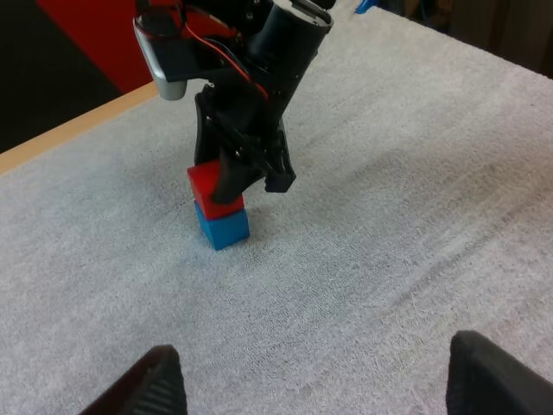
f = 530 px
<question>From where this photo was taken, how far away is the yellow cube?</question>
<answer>I don't see a yellow cube.</answer>
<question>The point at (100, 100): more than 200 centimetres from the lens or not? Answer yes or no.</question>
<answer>no</answer>
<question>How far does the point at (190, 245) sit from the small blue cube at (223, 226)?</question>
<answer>5.1 centimetres</answer>
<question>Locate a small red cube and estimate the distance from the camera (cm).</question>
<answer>(209, 183), 44.8 centimetres</answer>
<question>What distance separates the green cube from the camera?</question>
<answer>The camera can't see the green cube from here.</answer>
